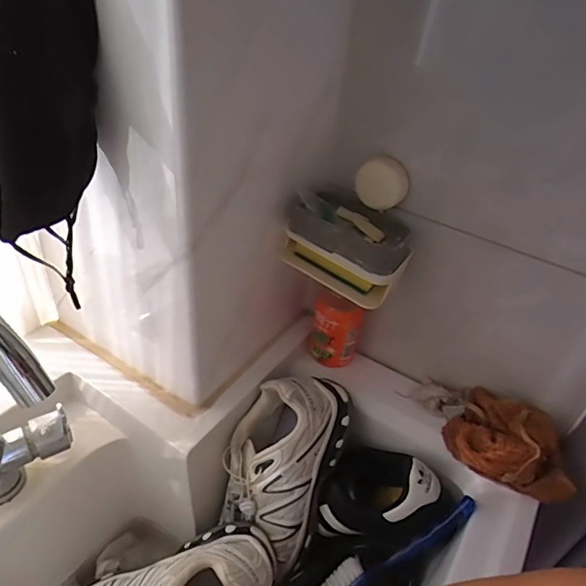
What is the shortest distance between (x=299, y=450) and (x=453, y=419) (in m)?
0.191

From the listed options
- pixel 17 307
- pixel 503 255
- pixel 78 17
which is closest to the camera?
pixel 78 17

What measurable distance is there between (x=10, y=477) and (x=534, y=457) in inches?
21.32

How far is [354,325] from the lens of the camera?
1.977 feet

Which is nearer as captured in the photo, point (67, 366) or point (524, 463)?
point (524, 463)

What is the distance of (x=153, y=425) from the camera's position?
1.724 feet

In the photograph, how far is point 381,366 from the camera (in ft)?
2.167

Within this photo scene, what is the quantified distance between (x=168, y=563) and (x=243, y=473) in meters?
0.116

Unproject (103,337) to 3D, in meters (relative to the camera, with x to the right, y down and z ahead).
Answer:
(-0.245, 0.058, 0.607)

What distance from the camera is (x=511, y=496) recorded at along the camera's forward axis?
526 millimetres

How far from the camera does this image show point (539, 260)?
0.473 metres

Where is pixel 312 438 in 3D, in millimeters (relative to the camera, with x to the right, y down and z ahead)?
(23, 166, 537)

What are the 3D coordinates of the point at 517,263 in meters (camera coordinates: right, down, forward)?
(0.232, -0.030, 0.484)

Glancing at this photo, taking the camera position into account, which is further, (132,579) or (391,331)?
(391,331)

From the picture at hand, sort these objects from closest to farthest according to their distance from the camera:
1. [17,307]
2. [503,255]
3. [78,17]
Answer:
[78,17], [503,255], [17,307]

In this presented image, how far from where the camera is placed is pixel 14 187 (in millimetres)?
367

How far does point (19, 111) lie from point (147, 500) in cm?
46.2

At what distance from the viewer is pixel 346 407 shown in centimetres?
58.8

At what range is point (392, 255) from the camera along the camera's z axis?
47.9cm

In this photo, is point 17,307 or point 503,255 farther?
point 17,307

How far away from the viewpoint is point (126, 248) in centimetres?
55.0

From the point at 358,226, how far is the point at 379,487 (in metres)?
0.342
